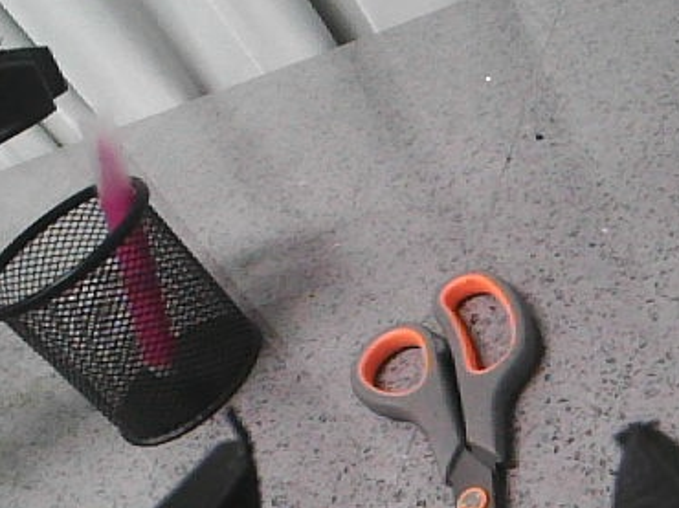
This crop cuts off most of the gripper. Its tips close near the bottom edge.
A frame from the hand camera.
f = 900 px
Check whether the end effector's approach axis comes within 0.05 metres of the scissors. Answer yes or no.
no
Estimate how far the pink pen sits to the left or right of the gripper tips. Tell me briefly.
Just about 0.149 metres to the left.
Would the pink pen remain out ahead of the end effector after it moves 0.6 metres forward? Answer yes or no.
no
